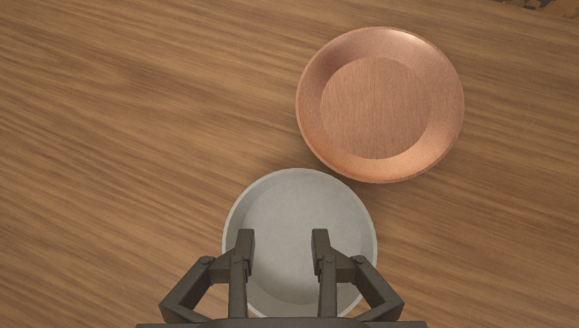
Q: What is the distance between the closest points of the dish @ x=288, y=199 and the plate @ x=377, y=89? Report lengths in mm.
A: approx. 7 mm
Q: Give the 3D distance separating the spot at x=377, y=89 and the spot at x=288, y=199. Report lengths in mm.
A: approx. 127 mm
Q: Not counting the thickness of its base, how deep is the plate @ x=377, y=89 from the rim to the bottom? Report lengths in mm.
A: approx. 12 mm
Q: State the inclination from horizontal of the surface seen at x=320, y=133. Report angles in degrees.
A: approx. 29°
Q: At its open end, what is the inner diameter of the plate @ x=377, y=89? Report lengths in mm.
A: approx. 133 mm
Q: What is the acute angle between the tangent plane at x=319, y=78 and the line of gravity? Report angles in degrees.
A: approx. 60°
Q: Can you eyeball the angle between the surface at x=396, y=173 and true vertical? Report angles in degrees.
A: approx. 55°
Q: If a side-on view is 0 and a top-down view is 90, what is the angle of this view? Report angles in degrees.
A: approx. 80°
